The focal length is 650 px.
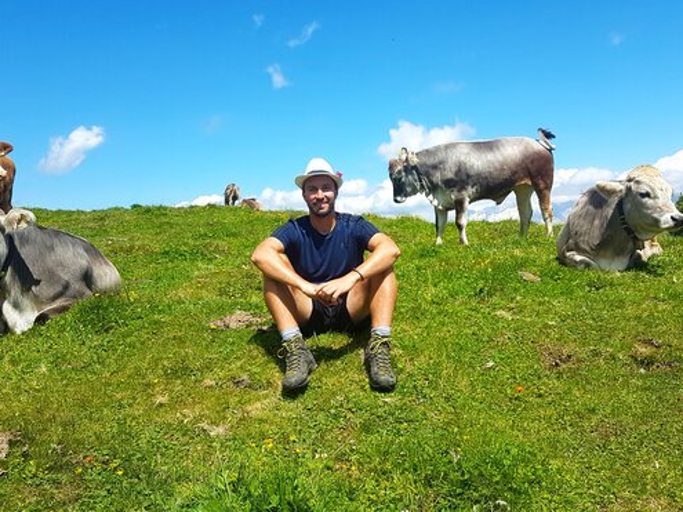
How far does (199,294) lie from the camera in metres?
11.2

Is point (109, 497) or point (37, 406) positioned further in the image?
point (37, 406)

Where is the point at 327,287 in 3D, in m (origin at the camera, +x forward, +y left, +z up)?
(6.77, 0.14, -0.33)

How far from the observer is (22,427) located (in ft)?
20.2

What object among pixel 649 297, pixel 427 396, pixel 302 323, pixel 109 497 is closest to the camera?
pixel 109 497

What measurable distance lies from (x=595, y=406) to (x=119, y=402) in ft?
15.7

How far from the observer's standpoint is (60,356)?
810 centimetres

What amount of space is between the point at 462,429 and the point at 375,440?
806 millimetres

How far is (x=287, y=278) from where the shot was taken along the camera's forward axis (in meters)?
6.90

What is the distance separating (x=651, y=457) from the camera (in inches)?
210

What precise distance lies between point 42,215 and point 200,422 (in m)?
22.2

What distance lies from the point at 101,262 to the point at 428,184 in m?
8.33

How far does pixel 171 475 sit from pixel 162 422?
3.49 ft

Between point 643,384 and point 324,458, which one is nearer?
point 324,458

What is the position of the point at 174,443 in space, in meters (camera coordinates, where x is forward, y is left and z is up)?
(5.81, 1.49, -1.67)

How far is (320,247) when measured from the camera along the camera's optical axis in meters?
7.47

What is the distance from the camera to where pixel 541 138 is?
53.9 ft

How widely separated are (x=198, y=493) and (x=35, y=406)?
117 inches

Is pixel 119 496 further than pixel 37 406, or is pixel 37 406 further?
pixel 37 406

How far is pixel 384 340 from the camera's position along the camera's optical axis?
6887 mm

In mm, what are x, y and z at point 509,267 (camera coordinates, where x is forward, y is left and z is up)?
(11191, -2917, -191)

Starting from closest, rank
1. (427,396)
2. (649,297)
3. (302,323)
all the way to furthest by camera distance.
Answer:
(427,396), (302,323), (649,297)

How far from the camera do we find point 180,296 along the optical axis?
35.9ft
